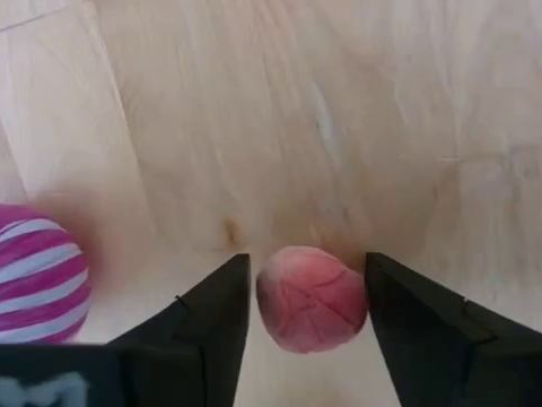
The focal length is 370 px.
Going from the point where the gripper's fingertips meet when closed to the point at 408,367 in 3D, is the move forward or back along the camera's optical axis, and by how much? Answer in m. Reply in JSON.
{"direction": "back", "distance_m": 0.031}

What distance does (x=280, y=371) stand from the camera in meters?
0.127

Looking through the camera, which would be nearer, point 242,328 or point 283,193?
point 242,328

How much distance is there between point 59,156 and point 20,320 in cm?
5.4

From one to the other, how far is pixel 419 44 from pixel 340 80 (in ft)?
0.069

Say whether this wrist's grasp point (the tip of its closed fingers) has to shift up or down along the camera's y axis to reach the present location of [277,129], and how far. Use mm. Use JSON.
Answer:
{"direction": "up", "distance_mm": 40}

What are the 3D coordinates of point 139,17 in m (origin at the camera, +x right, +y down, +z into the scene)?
(-0.038, -0.054, 0.105)

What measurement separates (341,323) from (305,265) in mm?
18

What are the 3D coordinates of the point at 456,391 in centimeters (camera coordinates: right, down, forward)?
(3.2, 3.2, 6.1)

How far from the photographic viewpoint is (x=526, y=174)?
0.095 meters

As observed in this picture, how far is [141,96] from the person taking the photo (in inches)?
4.38

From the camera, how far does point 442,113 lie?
0.095 meters

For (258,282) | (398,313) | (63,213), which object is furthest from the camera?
(63,213)

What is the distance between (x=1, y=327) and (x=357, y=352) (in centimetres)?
10.4

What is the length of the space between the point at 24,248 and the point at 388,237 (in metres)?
0.104

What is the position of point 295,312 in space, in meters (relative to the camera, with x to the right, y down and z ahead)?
(0.006, 0.028, 0.095)

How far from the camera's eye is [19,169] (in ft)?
0.419

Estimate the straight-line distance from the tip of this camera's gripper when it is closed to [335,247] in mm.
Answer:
11

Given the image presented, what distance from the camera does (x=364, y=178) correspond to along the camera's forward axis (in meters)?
0.104

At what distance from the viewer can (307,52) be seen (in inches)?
3.86

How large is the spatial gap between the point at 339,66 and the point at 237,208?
5.1cm

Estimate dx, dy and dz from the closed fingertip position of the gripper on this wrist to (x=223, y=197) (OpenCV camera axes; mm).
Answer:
(-25, -21, 5)

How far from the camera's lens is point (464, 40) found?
9.0cm

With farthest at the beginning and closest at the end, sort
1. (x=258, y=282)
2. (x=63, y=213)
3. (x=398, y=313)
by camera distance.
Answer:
(x=63, y=213), (x=258, y=282), (x=398, y=313)

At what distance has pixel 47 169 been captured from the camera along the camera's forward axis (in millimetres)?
125

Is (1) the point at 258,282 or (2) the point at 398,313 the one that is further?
(1) the point at 258,282

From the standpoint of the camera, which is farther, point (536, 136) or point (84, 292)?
point (84, 292)
